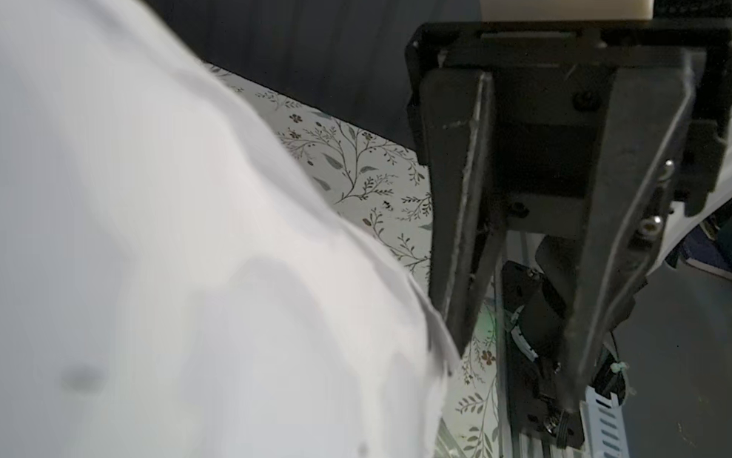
Prompt: What's the 3D distance the spot at <685, 269> to the spot at <362, 138> in inches? Round it. Leave out the unit.
Response: 20

Prompt: what depth is the spot at <588, 259> at
Use inches. Round it. Leave out the unit.
Response: 5

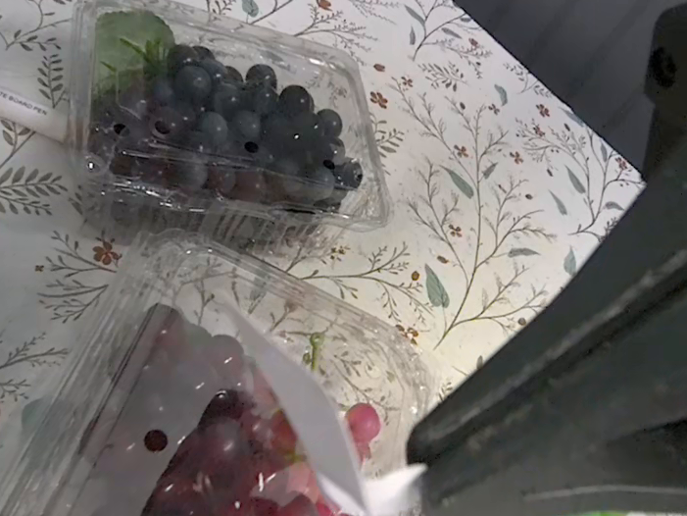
Prompt: What's the 3D distance the spot at <44, 133> to the spot at <515, 288> in inches? Round it. Leave out the unit.
Response: 13

Prompt: what depth is the spot at <515, 288> at
Use inches. Round it. Leave out the unit.
Response: 19

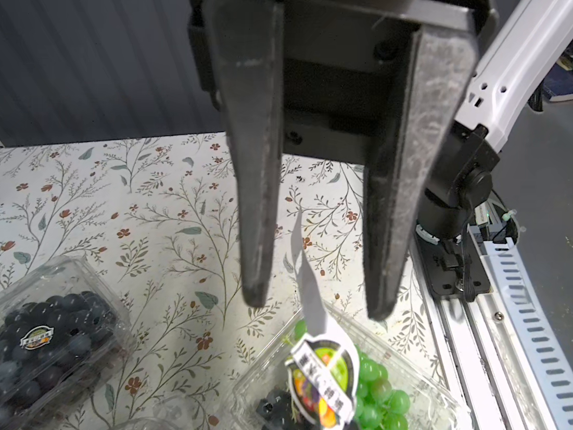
Prompt: What's the 3D distance the spot at <554, 366> to the spot at <418, 60> in inches? Round it. Leave out the unit.
Response: 15

Prompt: what depth is the spot at <554, 366> at
Use inches. Round it. Leave out the unit.
Response: 12

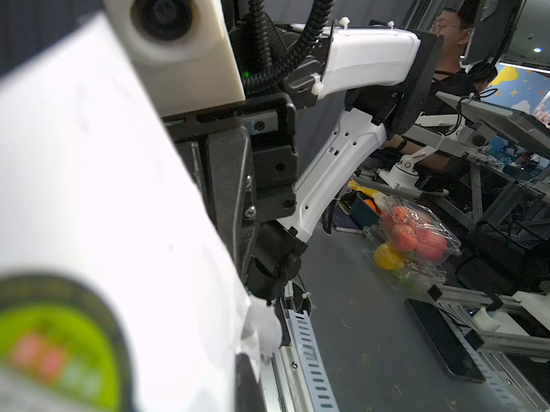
Prompt: What's the 3D distance the spot at <316, 173> to the spot at <325, 246> in inches? Round it. Leave out the unit.
Response: 14

Prompt: what depth is the spot at <377, 126> at
Use inches. Round it. Leave out the unit.
Response: 17

